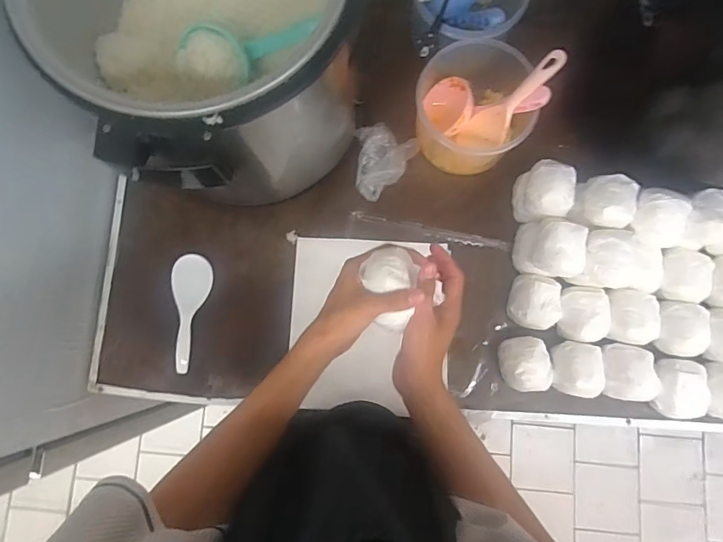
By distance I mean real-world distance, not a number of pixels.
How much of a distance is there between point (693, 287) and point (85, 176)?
3.018 ft

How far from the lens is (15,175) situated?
513 mm

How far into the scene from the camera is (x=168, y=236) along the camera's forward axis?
2.375ft

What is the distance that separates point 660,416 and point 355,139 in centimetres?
63.8

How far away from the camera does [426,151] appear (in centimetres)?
74.7

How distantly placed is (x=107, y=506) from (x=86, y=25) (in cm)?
57.2

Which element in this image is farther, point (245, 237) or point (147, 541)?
point (245, 237)

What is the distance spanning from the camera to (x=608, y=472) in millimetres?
1453

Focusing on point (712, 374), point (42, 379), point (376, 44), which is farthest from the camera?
point (376, 44)

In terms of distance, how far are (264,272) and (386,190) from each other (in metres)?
0.247

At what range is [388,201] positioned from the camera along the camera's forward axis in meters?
0.749

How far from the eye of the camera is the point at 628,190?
65.2 centimetres

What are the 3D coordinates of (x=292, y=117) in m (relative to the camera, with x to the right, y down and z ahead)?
(-0.100, -0.220, 0.631)

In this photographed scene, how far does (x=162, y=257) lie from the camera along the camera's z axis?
722mm

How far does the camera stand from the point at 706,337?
667 mm

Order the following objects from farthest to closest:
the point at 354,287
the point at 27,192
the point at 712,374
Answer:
the point at 712,374 > the point at 27,192 > the point at 354,287

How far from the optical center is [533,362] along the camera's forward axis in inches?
25.99

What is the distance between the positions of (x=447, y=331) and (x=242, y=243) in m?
0.410

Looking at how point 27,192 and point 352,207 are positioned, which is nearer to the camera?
point 27,192

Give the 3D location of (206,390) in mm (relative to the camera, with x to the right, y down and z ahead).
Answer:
(-249, 192, 707)

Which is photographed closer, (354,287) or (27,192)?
(354,287)

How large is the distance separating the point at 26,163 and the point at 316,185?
38.9 cm

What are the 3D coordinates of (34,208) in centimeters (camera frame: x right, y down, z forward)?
(-40.6, -7.7, 54.6)
